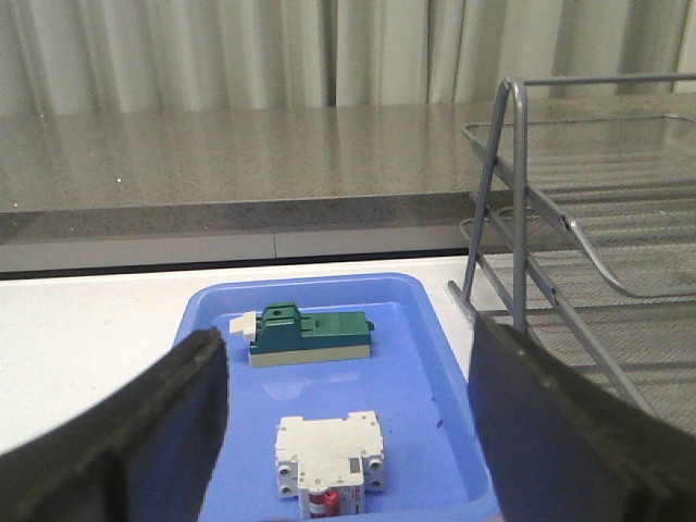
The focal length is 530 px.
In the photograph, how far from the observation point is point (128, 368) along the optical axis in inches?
21.08

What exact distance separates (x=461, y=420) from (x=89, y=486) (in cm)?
39.3

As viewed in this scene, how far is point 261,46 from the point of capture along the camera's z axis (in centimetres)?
117.8

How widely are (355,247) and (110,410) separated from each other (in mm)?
656

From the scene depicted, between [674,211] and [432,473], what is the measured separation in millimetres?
314

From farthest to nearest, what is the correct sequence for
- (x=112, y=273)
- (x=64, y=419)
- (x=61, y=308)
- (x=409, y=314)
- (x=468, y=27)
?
(x=468, y=27) > (x=112, y=273) > (x=61, y=308) > (x=409, y=314) > (x=64, y=419)

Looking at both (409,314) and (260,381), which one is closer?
(260,381)

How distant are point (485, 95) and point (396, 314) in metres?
0.864

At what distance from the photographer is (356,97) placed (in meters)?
1.264

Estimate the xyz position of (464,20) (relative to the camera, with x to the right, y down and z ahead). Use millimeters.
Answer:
(258, -483, 1194)

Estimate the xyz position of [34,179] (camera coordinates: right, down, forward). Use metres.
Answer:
(-0.460, -0.083, 0.786)

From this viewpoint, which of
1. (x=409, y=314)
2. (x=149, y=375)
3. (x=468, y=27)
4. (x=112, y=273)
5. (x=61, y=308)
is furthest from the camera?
(x=468, y=27)

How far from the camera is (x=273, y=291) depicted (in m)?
0.613

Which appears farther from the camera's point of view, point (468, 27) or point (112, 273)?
point (468, 27)

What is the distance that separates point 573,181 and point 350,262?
31.0cm

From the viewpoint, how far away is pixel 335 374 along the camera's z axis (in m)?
0.511

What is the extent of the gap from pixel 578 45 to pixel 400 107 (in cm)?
44.5

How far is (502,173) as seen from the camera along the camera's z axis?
48.7 cm

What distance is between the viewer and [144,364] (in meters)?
0.539

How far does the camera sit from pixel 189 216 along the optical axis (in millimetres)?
691

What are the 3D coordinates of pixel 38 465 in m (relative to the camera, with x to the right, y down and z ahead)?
(-0.037, 0.028, 0.065)

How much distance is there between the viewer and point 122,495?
0.235ft

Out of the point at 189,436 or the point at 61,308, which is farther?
the point at 61,308
